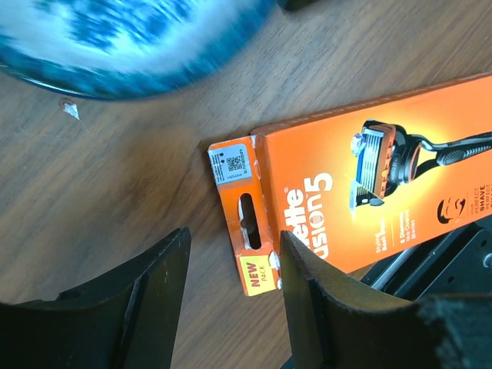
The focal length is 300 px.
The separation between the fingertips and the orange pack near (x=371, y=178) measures 9.0 centimeters.
